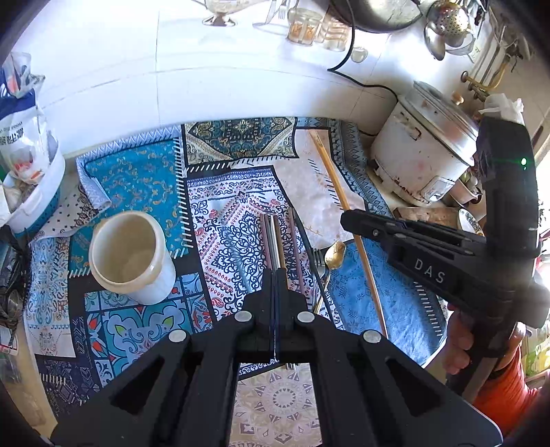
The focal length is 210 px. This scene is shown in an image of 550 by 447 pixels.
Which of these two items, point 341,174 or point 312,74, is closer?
point 312,74

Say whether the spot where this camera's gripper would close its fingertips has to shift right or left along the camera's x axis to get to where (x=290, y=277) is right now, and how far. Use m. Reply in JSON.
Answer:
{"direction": "right", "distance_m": 0.023}

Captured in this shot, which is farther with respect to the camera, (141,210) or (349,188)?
(349,188)

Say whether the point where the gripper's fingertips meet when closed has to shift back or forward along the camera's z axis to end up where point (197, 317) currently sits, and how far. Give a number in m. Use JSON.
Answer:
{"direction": "forward", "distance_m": 0.106}

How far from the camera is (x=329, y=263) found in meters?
0.322

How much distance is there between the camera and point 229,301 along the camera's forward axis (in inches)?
10.19

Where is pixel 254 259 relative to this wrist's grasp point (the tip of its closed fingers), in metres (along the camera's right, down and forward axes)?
(-0.030, 0.020, 0.171)

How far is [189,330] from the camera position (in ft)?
0.734

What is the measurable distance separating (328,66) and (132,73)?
1.206 ft

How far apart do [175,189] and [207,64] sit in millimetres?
225

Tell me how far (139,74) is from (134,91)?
0.109 feet

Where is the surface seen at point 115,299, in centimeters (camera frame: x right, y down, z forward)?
(-21.8, 10.6, 21.2)

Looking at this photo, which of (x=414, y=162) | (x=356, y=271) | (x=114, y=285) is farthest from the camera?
(x=414, y=162)

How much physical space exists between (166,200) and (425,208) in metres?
0.594

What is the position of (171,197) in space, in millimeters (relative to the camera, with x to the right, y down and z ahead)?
(-173, -40, 322)

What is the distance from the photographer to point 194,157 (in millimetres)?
383

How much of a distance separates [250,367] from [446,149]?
51.4 cm

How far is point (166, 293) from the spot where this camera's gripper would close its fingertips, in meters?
0.177

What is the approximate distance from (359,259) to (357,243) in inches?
7.53

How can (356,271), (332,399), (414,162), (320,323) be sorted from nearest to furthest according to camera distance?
1. (332,399)
2. (320,323)
3. (356,271)
4. (414,162)

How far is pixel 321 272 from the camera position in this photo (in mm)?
314

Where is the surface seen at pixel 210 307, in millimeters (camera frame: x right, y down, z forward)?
(-84, 111, 248)

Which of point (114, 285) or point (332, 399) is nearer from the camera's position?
point (332, 399)

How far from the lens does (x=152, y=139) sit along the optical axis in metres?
0.328

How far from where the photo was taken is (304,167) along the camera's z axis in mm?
434

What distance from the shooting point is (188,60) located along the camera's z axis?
0.250 m

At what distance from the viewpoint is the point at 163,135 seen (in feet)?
1.087
